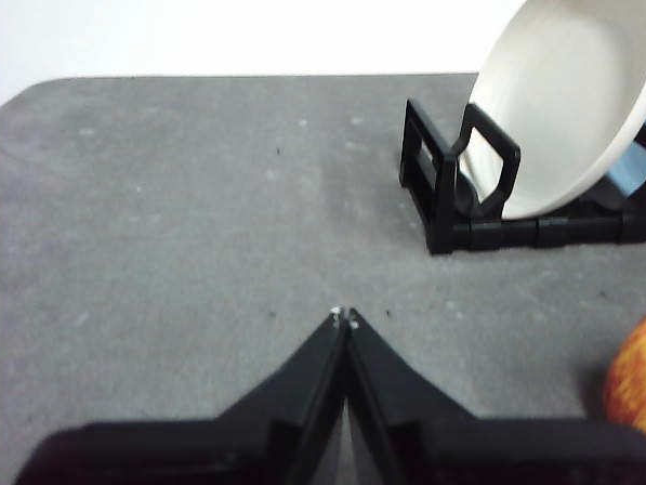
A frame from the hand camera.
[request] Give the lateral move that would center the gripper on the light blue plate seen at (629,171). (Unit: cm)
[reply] right 24.6 centimetres
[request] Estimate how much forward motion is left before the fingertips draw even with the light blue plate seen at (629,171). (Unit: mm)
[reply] 303 millimetres
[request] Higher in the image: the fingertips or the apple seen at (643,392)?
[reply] the fingertips
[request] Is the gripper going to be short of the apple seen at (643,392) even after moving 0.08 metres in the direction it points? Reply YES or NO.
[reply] NO
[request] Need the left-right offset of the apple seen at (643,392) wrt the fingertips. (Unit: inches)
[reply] right 4.7 inches
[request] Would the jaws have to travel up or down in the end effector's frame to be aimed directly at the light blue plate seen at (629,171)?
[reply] down
